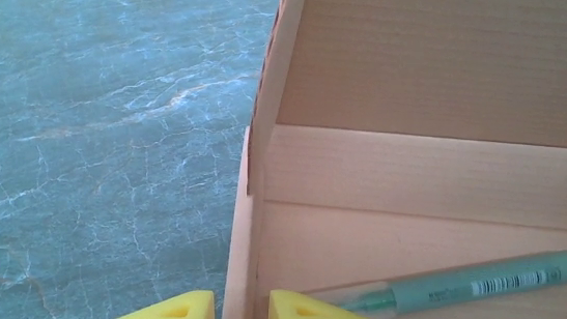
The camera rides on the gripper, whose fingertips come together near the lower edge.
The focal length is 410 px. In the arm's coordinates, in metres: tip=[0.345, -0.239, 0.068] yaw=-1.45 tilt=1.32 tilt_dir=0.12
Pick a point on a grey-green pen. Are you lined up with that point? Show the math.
Grey-green pen: at (470, 286)
Where the gripper would land if it went straight down: (241, 311)
Gap right in the picture ≈ 0.079 m
Gap up in the picture ≈ 0.032 m
Picture right, in the arm's axes = (cos(yaw), sin(yaw)) = (cos(-1.45), sin(-1.45)) = (0.121, -0.993)
Picture up, in the arm's axes = (-sin(yaw), cos(yaw)) = (0.993, 0.121)
Move = gap right × picture right + gap up × picture up = 0.079 × (0.121, -0.993) + 0.032 × (0.993, 0.121) = (0.041, -0.075) m
Goal = tip + move = (0.345, -0.239) + (0.041, -0.075) = (0.386, -0.314) m
Distance to move = √(0.041² + (-0.075)²) = 0.085 m
Lined up (within 0.02 m)? 0.085 ≥ 0.02, so no
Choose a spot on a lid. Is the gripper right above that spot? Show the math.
Lid: at (428, 15)
Where the gripper would land if it went straight down: (241, 311)
Gap right in the picture ≈ 0.050 m
Gap up in the picture ≈ 0.058 m
Picture right, in the arm's axes = (cos(yaw), sin(yaw)) = (cos(-1.45), sin(-1.45)) = (0.121, -0.993)
Picture up, in the arm's axes = (-sin(yaw), cos(yaw)) = (0.993, 0.121)
Move = gap right × picture right + gap up × picture up = 0.050 × (0.121, -0.993) + 0.058 × (0.993, 0.121) = (0.064, -0.043) m
Goal = tip + move = (0.345, -0.239) + (0.064, -0.043) = (0.409, -0.282) m
Distance to move = √(0.064² + (-0.043)²) = 0.077 m
Lined up (within 0.02 m)? 0.077 ≥ 0.02, so no
